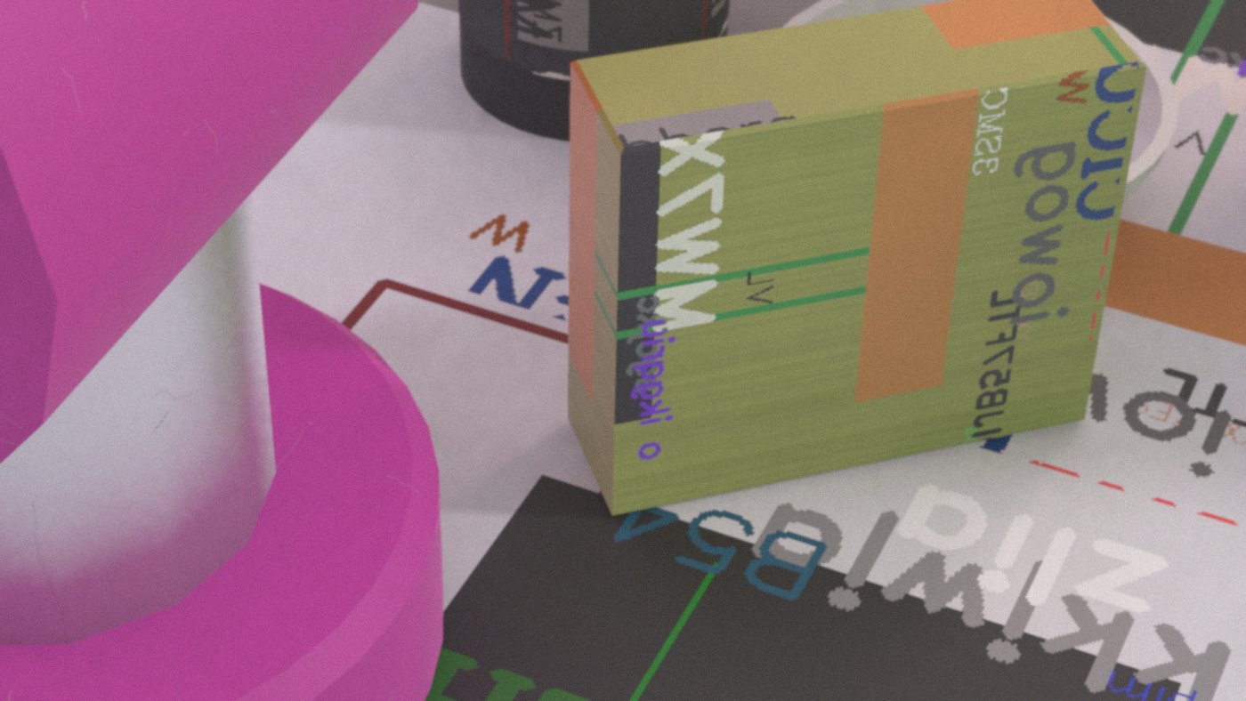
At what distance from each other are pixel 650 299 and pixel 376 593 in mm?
68

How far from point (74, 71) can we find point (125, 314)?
0.120ft

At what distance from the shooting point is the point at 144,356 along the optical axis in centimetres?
34.5

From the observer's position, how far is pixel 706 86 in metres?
0.406

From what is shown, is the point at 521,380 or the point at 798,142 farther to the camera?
the point at 521,380

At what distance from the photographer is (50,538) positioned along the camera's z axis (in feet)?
1.166

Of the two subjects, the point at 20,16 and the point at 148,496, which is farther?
the point at 148,496

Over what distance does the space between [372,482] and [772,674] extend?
72 mm

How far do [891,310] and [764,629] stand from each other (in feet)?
0.187

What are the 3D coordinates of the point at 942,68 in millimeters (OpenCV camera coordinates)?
(51, -45, 411)

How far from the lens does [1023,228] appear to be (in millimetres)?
428

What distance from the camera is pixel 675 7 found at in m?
0.511

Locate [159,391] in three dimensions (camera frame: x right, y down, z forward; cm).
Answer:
(-6.3, 0.6, 35.1)

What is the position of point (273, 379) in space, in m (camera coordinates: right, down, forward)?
(-0.056, 0.005, 0.414)

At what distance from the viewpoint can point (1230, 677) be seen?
0.416 m

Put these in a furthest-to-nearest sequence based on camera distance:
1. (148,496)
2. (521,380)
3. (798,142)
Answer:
(521,380) → (798,142) → (148,496)

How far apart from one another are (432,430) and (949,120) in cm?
11.0

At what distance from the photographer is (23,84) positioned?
284mm

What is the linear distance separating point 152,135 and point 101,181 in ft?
0.036

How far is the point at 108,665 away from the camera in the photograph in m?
0.365

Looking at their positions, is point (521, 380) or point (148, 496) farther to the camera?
point (521, 380)

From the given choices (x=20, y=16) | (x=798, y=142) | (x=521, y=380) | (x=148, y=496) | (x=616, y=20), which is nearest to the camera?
(x=20, y=16)

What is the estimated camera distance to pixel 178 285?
1.133 ft
